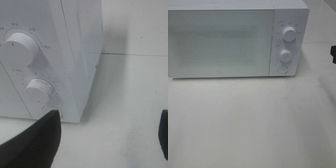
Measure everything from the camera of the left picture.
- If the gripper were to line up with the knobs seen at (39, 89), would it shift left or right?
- left
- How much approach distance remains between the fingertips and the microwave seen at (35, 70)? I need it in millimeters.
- About 134 millimeters, forward only.
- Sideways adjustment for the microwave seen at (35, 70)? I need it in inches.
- 3.9 inches left, approximately.
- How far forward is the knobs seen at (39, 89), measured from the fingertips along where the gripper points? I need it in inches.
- The knobs seen at (39, 89) is 4.9 inches ahead.
